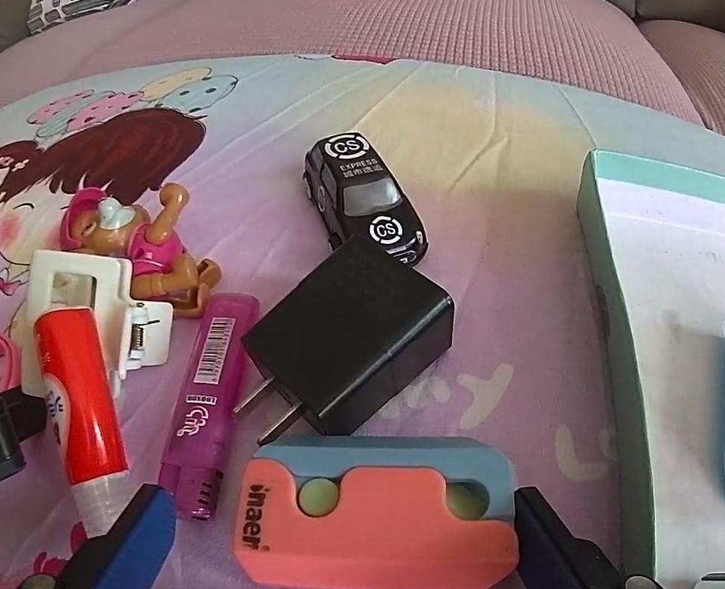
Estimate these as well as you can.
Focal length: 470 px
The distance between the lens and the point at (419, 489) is 10.4 cm.
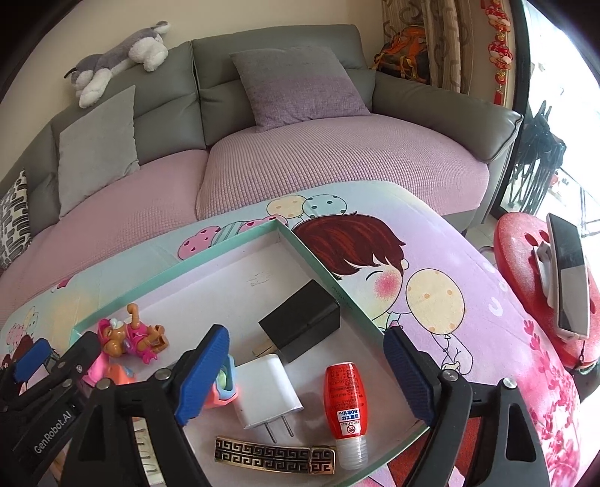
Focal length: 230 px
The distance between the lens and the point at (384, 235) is 24.1 cm.
